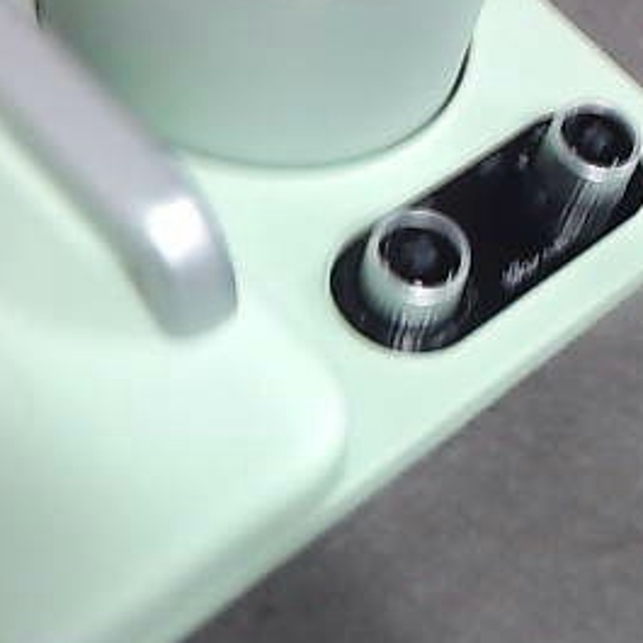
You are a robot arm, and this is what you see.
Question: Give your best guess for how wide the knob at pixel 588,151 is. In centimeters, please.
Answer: 3.2 cm

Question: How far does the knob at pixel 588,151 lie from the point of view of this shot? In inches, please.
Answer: 15.0 in

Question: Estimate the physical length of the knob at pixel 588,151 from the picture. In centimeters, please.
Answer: 5.1 cm

